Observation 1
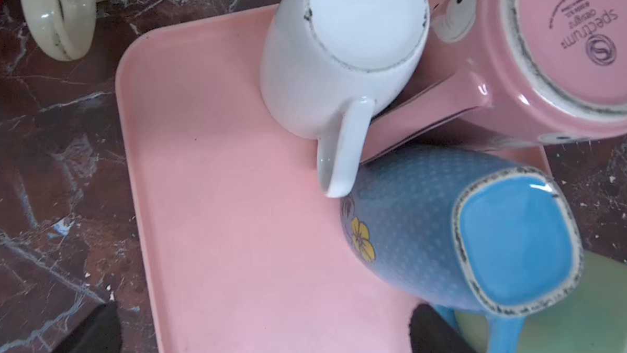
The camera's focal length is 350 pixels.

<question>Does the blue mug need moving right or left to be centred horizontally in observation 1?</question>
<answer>left</answer>
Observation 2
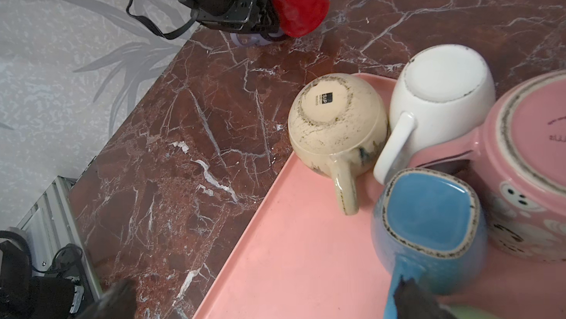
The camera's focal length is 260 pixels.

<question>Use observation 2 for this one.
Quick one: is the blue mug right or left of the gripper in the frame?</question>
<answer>right</answer>
